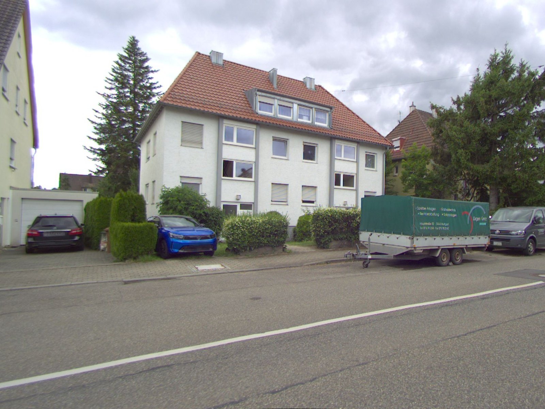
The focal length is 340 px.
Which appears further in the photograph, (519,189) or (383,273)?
(519,189)

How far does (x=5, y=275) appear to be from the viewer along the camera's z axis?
8337 mm

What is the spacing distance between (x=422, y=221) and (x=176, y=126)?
13.4 metres

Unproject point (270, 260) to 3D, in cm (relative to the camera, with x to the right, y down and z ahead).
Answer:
(-4, 173, 1073)

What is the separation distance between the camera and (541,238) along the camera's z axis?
43.8ft

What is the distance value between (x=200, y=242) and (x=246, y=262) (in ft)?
5.27

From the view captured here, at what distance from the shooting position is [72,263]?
10145 mm

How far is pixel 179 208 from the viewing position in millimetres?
16372

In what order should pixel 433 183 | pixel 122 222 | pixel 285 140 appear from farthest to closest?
pixel 433 183 > pixel 285 140 > pixel 122 222

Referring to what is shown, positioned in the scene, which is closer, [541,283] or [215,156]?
[541,283]

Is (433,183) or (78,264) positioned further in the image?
(433,183)

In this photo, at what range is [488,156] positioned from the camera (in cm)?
2322

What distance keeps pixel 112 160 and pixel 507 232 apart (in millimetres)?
38563

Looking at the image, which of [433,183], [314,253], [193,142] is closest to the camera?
[314,253]

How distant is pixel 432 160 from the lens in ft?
88.0

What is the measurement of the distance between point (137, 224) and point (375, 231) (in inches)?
289

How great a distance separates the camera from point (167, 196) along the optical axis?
16.9 meters

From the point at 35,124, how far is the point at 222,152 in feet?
42.2

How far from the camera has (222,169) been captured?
2334 centimetres

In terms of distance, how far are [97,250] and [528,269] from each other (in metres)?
15.1

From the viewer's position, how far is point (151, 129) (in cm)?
2112

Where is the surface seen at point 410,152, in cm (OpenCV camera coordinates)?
(1193, -430, 2811)

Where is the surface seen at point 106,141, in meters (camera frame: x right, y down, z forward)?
(-18.59, -6.86, 39.36)
